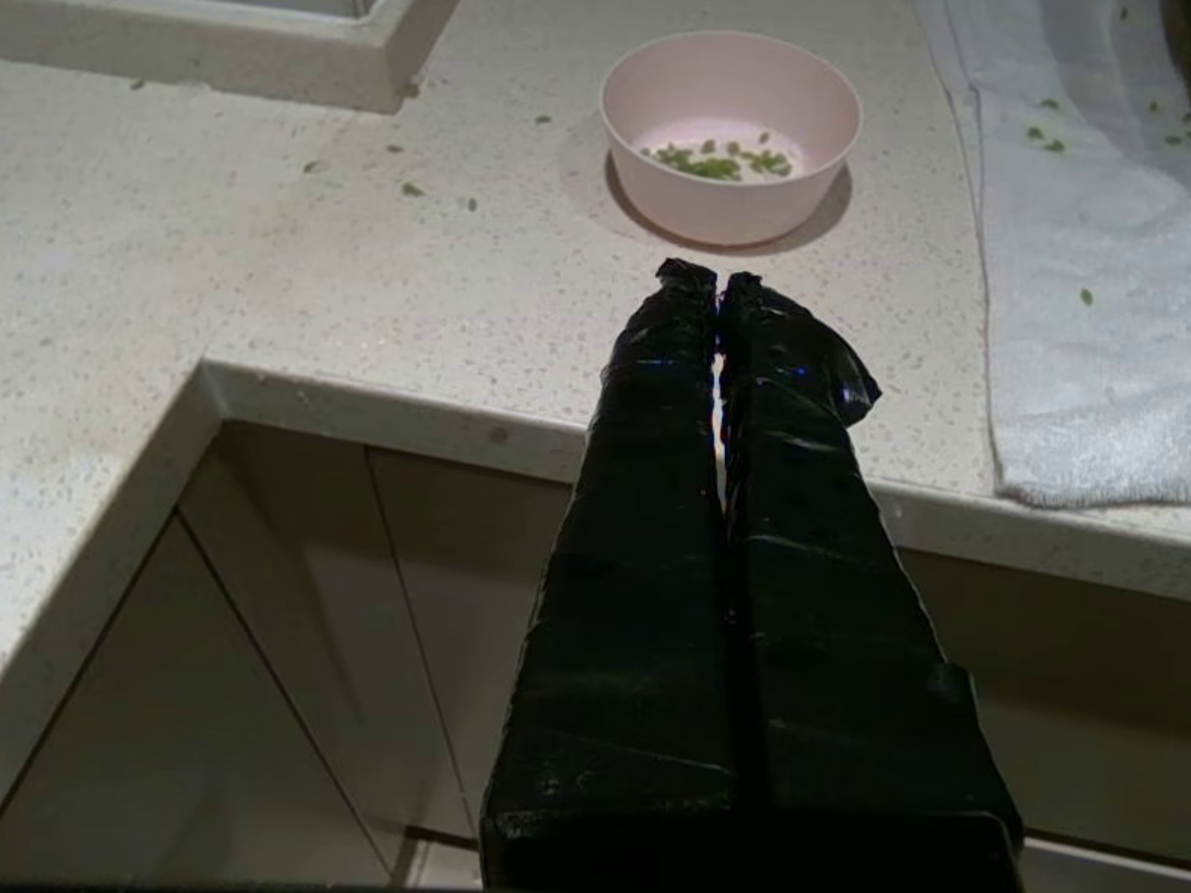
gripper opening for the small pink bowl at (728, 87) - 11.4 cm.
